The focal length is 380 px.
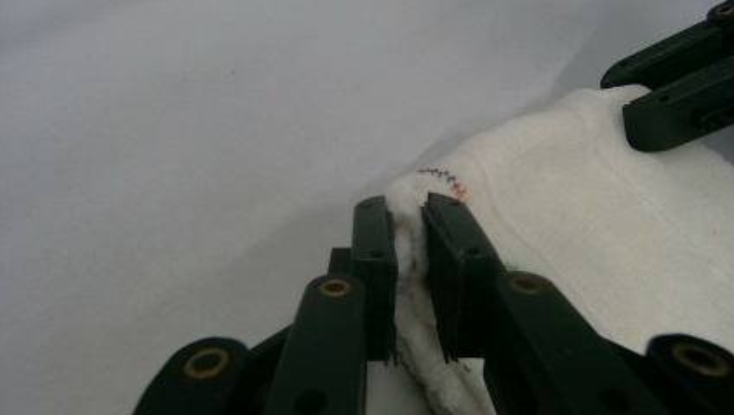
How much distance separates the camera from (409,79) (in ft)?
0.49

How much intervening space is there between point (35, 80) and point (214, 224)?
7.4 cm

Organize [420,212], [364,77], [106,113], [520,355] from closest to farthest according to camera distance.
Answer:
[520,355] → [420,212] → [106,113] → [364,77]

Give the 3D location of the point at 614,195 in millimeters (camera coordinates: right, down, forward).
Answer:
(75, -4, 114)

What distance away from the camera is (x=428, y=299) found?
3.52 inches

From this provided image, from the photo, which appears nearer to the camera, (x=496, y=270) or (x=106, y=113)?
(x=496, y=270)

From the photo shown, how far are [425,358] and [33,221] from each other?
4.13 inches

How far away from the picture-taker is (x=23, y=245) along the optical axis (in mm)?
94

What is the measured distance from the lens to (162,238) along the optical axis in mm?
102

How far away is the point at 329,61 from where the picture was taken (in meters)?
0.14

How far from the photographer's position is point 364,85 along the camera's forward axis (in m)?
0.14

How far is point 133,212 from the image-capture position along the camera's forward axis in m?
0.10

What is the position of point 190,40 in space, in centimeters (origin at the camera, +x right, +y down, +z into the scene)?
(-6.4, -6.0, 13.5)

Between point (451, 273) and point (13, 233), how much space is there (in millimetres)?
109

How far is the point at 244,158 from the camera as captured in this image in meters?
0.12

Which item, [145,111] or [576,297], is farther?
[145,111]

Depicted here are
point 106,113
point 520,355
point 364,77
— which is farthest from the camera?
point 364,77

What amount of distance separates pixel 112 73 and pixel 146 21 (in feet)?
0.09

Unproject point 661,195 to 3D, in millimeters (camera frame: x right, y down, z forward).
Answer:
(93, -4, 118)

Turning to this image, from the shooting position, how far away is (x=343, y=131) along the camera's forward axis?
0.13m

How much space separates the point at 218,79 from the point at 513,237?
0.357ft

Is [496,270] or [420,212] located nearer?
[496,270]

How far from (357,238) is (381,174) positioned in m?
0.05
